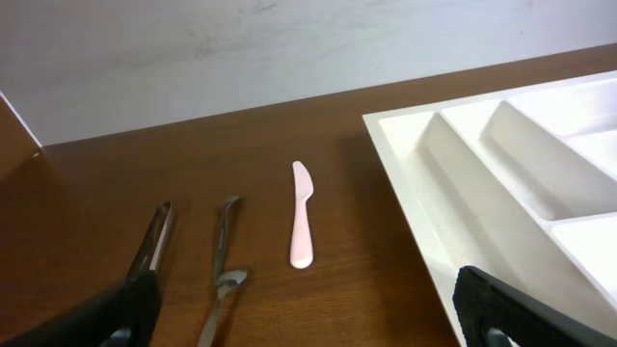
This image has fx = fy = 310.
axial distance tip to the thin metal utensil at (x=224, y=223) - 22.5 cm
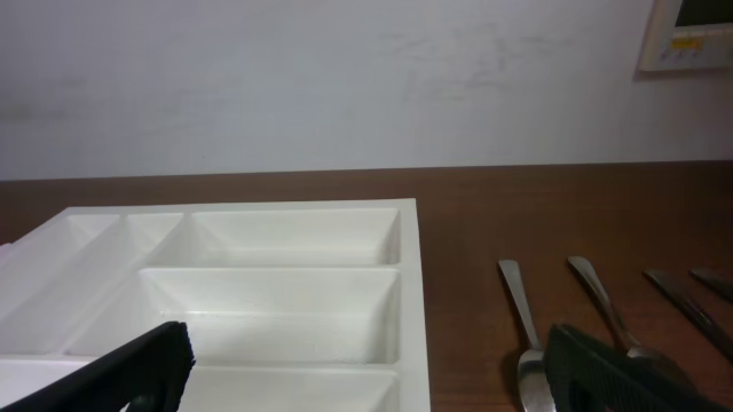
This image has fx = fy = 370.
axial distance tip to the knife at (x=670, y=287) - 20.5 cm
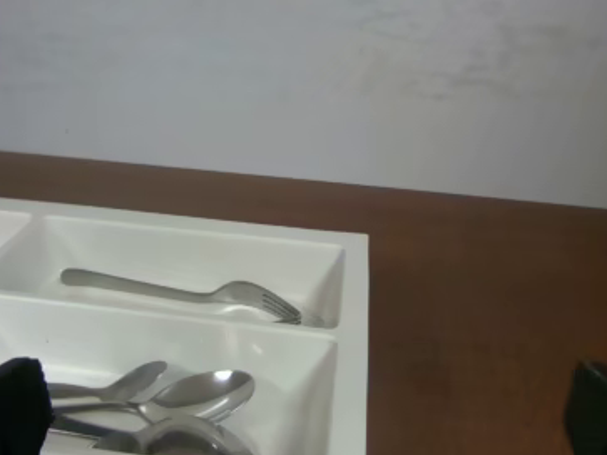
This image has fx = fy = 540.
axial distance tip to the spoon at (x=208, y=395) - 16.1 cm
